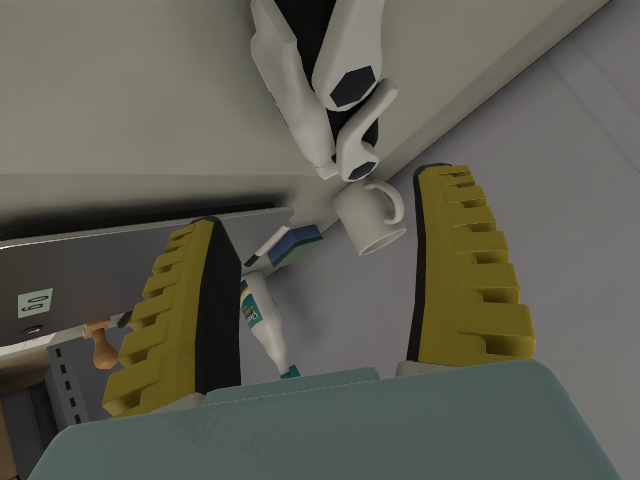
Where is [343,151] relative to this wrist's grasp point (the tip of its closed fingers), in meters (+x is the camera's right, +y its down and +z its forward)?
(0.014, -0.048, 0.068)

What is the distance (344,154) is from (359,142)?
0.01m

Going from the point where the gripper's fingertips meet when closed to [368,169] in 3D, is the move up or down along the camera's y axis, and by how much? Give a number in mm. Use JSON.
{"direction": "up", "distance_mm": 46}

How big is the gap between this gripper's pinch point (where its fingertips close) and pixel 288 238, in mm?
431

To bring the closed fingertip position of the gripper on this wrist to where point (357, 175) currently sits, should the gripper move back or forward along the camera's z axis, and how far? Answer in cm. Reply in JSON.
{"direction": "forward", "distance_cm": 10.8}

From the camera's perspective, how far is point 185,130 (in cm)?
24.6

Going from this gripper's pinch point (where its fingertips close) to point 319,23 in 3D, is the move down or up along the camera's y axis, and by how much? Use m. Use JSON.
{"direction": "up", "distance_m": 0.082}

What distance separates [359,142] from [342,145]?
0.01 metres

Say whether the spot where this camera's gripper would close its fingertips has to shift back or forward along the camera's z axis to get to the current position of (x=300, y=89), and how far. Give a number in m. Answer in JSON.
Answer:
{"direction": "forward", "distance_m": 0.025}

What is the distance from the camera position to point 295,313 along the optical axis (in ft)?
2.58

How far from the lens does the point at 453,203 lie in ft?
0.33

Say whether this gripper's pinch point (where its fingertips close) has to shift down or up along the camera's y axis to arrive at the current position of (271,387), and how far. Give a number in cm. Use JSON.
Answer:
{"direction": "down", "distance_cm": 3.1}

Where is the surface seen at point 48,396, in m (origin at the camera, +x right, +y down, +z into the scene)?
(-0.823, 0.475, 1.036)

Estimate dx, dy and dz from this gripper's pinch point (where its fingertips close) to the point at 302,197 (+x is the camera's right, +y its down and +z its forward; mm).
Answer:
(-24, -52, 327)

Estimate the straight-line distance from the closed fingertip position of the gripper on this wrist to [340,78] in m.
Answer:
0.06

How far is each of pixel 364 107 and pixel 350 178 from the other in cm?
6.7

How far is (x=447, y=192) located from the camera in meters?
0.11

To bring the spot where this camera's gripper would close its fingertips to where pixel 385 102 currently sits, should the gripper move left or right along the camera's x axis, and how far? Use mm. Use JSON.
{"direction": "right", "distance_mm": 34}

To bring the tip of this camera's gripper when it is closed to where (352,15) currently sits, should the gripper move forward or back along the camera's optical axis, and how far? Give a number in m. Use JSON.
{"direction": "back", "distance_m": 0.024}

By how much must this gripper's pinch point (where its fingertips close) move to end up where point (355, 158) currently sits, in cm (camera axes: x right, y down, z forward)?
(2.3, -4.7, 8.1)
